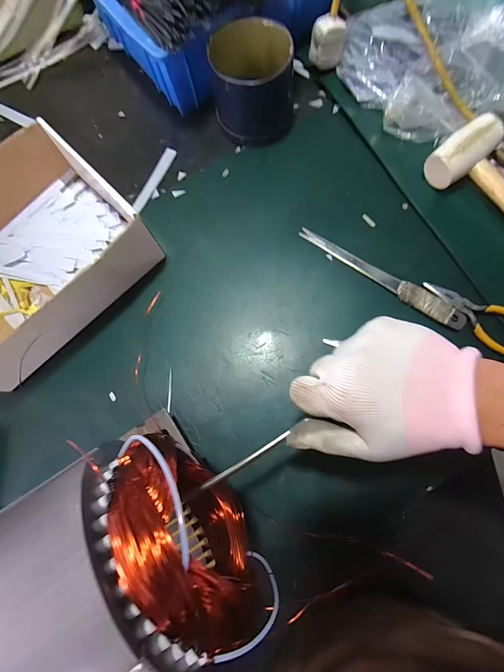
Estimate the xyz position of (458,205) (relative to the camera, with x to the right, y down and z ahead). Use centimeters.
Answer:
(25.9, -16.1, 39.7)

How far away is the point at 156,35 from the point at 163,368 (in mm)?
372

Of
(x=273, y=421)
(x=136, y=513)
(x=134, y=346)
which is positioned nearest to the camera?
(x=136, y=513)

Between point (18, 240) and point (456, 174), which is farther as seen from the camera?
point (18, 240)

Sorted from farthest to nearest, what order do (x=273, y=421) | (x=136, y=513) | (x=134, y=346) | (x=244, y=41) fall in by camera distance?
(x=244, y=41) → (x=134, y=346) → (x=273, y=421) → (x=136, y=513)

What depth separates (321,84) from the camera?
1.467 feet

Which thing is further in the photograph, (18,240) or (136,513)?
(18,240)

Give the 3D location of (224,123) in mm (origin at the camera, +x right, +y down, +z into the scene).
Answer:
(-33, -271, 434)

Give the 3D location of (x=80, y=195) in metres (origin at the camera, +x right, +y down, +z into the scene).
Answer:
(-0.215, -0.176, 0.431)

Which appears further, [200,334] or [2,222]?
[2,222]

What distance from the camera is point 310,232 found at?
0.397 m

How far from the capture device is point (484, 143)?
0.354m

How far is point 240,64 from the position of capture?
430 millimetres

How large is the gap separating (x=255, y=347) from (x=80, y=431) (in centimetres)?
21.6

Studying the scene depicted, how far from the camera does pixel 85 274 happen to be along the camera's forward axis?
31.8cm

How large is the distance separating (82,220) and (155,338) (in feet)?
0.590

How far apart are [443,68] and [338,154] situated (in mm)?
151

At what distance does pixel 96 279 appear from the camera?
33.3 cm

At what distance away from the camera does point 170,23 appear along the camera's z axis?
373mm

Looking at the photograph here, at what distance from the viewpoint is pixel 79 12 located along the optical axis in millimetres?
517

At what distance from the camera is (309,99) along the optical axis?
453 mm

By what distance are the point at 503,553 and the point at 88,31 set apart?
946mm

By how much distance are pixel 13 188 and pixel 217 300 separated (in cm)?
28.4
